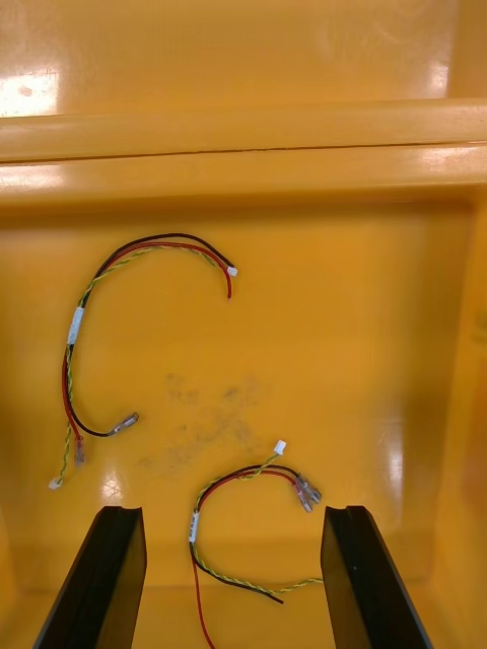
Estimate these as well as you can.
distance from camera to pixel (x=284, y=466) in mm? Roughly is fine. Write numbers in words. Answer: two hundred sixty-four millimetres
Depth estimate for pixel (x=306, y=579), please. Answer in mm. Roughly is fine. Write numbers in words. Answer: two hundred ninety-one millimetres
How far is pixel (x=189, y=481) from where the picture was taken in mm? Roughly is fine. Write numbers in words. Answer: two hundred sixty-six millimetres
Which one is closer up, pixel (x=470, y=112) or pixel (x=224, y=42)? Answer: pixel (x=470, y=112)
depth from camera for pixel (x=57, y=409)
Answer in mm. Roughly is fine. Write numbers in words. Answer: two hundred fifty millimetres
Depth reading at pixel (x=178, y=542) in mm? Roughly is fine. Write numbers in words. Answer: two hundred eighty millimetres
